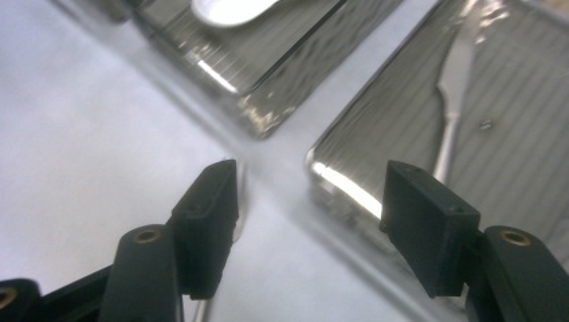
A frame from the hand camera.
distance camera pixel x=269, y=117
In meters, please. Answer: Depth: 0.21 meters.
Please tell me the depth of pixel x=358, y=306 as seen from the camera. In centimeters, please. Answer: It's roughly 19 centimeters from the lens.
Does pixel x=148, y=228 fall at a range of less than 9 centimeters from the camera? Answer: Yes.
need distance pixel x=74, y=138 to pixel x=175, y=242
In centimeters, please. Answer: I'd say 23 centimeters.
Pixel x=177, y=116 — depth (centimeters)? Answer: Approximately 24 centimeters.
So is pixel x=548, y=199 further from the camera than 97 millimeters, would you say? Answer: Yes.
